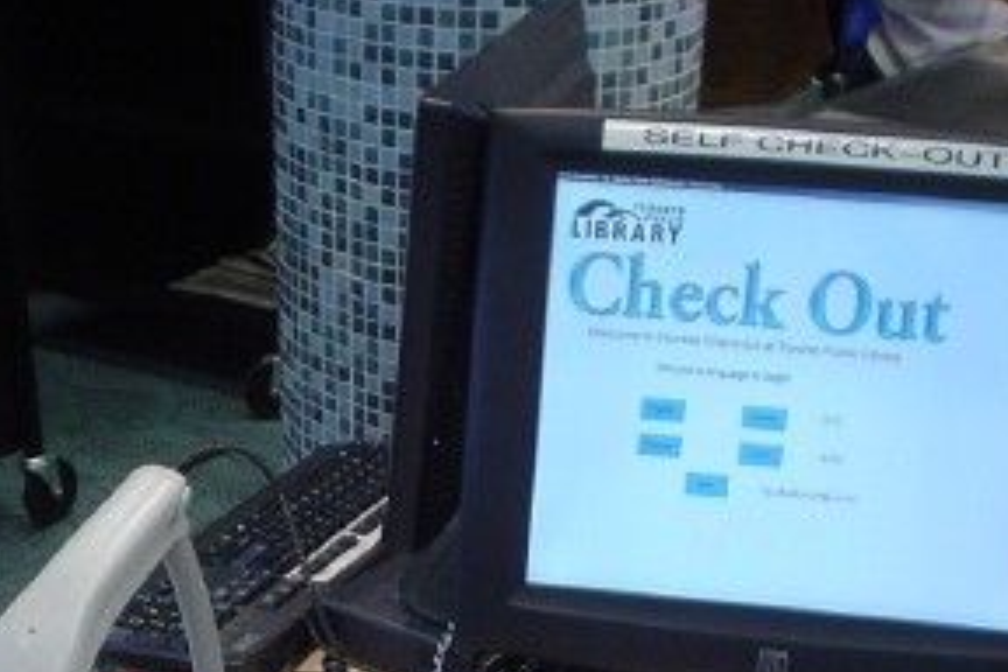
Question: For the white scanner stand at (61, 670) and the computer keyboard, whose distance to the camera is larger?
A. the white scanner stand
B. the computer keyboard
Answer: B.

